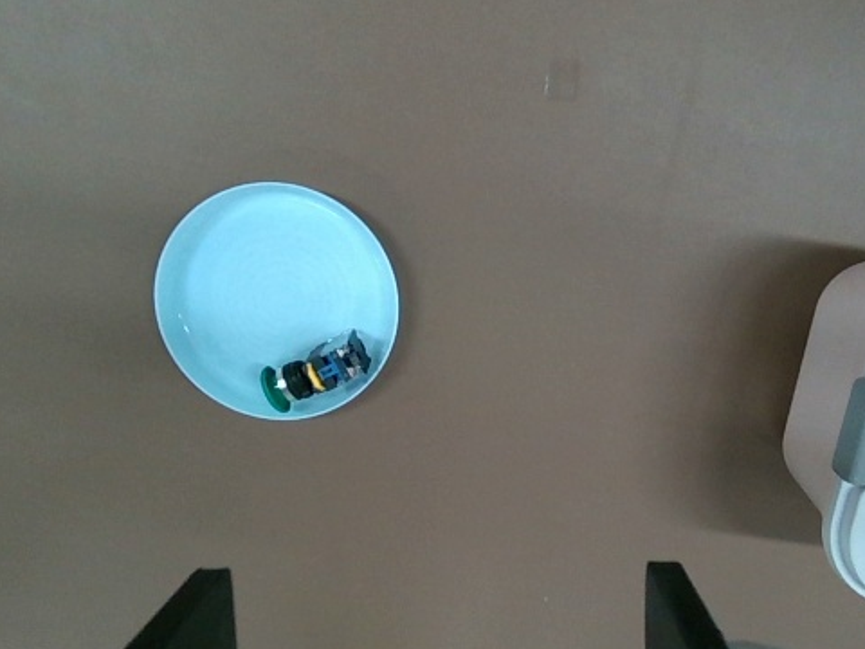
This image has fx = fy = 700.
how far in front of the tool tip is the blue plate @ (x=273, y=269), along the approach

Close to 0.384 meters.

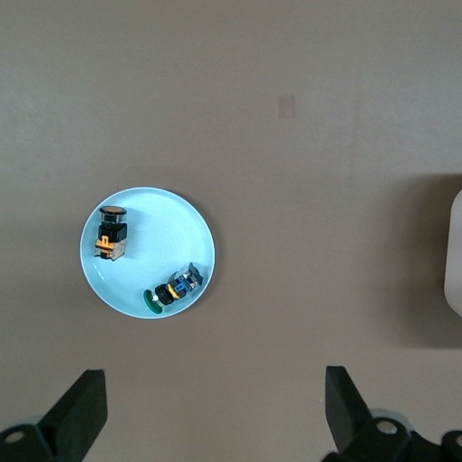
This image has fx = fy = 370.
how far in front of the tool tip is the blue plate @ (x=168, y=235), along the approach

Close to 0.363 meters.

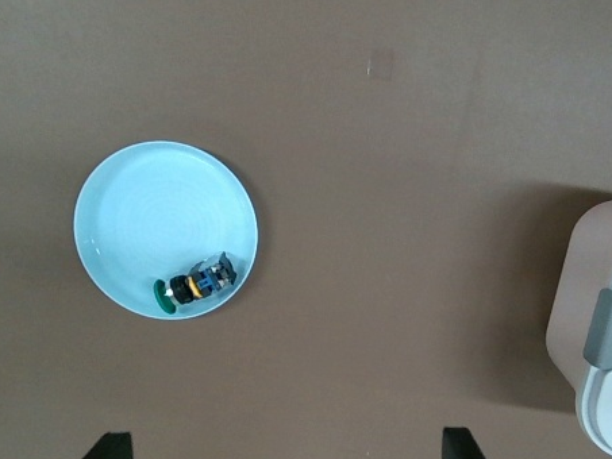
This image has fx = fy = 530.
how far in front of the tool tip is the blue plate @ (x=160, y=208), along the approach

Close to 0.382 meters.

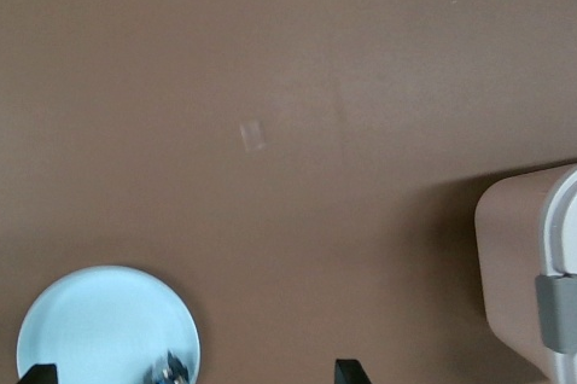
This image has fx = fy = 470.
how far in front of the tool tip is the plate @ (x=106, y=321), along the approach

Close to 0.322 meters.

